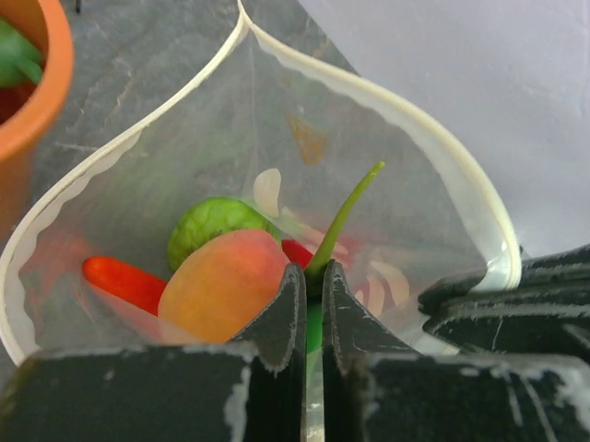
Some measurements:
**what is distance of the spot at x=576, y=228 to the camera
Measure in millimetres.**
558 millimetres

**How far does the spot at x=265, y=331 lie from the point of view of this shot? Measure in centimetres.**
8.5 centimetres

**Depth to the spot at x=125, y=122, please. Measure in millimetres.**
364 millimetres

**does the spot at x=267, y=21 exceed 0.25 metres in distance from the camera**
Yep

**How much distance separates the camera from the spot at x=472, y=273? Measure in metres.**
0.110 metres

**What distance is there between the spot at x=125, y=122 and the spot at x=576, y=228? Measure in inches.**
23.9 inches

